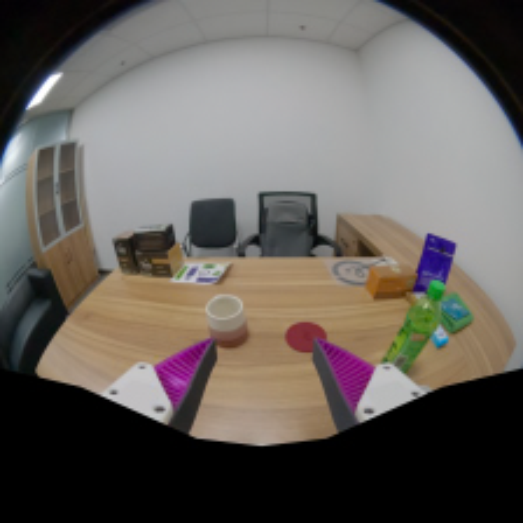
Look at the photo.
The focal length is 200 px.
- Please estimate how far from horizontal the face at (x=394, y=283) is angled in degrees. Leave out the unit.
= 87
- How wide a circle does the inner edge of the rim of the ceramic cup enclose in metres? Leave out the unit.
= 0.067
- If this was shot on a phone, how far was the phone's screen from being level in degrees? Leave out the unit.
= 64
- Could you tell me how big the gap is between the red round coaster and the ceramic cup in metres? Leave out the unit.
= 0.081
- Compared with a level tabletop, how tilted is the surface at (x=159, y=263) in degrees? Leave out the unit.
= 90
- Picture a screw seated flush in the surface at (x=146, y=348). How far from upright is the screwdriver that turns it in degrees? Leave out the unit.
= 0
